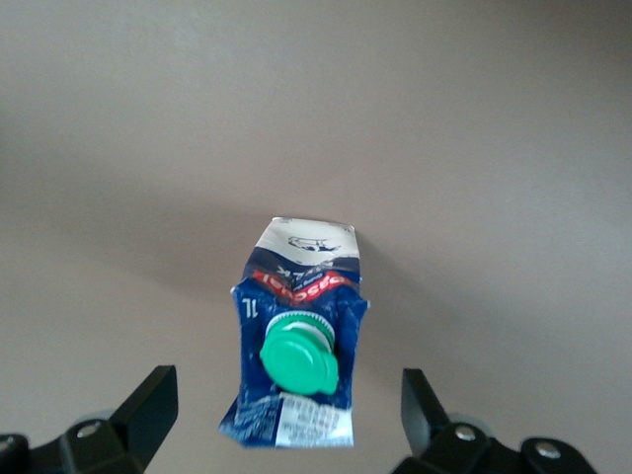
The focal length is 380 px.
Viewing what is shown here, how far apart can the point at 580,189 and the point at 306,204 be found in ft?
0.810

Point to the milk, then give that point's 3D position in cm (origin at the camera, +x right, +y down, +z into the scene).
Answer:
(297, 295), at (-1.1, 3.0, 20.1)

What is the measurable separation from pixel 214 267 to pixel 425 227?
20.1 centimetres

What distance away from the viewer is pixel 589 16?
312 millimetres

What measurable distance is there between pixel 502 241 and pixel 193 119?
0.991 ft

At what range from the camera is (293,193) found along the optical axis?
1.145 feet

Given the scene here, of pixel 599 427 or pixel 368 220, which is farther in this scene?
pixel 599 427

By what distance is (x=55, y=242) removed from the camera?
0.366 metres

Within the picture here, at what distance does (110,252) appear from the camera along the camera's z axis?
14.42 inches

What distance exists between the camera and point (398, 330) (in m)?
0.374

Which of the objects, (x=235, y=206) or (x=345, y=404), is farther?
(x=235, y=206)

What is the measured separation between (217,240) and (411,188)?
185 mm

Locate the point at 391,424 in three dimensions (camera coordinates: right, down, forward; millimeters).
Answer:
(76, 193, 396)

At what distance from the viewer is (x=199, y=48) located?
32.6cm

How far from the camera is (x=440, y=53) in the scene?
0.321m

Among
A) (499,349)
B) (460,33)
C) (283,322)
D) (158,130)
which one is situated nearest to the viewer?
(283,322)

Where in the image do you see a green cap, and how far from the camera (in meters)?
(299, 360), 0.165 meters

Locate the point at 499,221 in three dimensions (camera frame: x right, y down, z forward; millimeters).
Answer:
(166, -15, 349)

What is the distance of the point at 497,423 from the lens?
39.2 centimetres
